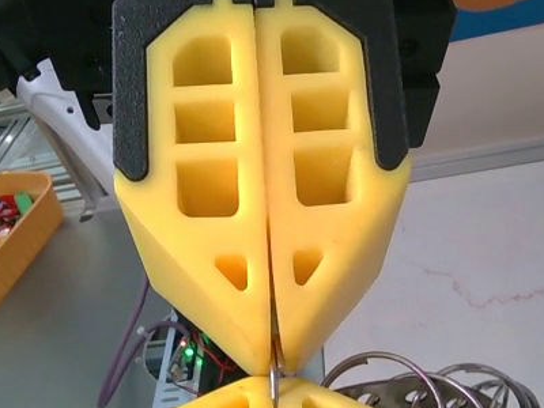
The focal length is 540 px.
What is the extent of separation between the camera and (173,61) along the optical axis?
0.309 ft

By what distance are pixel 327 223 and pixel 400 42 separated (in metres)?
0.071

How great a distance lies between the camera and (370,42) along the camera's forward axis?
0.096 metres

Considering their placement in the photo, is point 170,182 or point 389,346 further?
point 389,346

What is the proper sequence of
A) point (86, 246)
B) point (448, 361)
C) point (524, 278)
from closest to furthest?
point (448, 361), point (524, 278), point (86, 246)

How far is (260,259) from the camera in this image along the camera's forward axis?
0.277 feet

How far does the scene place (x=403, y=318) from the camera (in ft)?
1.744

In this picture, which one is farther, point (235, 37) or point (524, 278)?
point (524, 278)

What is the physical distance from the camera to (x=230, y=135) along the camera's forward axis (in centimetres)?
9.6

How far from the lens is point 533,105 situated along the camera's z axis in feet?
2.382

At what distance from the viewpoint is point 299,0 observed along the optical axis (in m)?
0.099

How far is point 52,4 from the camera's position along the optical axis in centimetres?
11.8

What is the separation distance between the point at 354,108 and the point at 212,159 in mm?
26

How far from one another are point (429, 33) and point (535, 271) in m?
0.475

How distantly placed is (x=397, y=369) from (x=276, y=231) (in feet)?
1.460

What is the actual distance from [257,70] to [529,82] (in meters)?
0.713

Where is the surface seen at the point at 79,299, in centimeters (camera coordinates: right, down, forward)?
(-23.8, 11.9, 65.9)

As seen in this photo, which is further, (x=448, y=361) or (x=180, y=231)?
(x=448, y=361)

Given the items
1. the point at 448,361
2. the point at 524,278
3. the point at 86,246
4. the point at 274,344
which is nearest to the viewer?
the point at 274,344

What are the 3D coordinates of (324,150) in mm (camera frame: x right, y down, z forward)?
(9, -9, 90)

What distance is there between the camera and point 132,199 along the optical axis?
87 mm

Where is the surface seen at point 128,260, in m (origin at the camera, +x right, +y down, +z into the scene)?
(-0.186, 0.073, 0.692)

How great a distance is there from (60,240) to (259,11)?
733 millimetres
